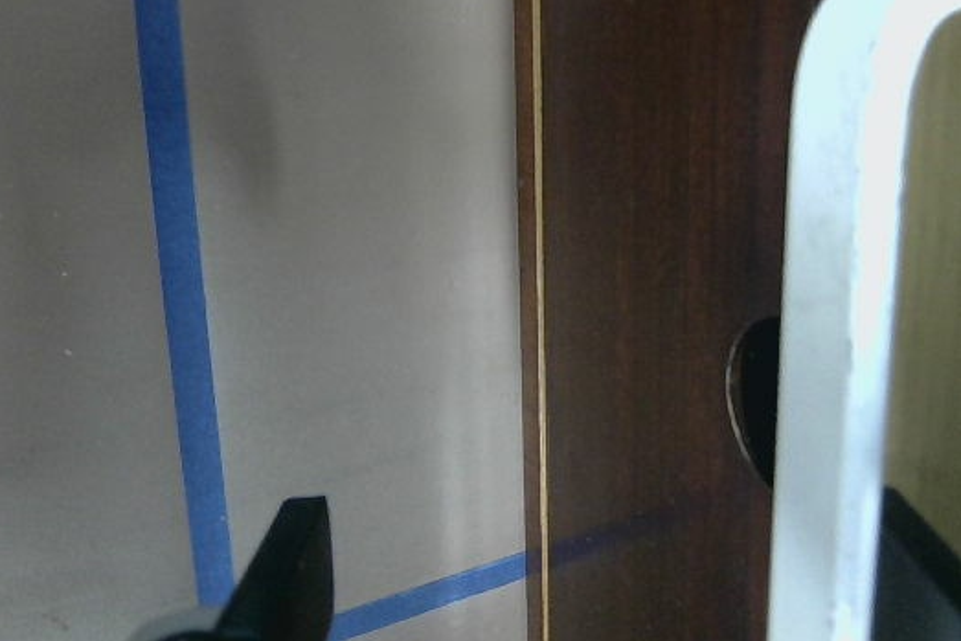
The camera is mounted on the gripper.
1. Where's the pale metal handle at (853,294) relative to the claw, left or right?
right
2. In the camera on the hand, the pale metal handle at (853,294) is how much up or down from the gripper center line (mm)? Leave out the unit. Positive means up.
52
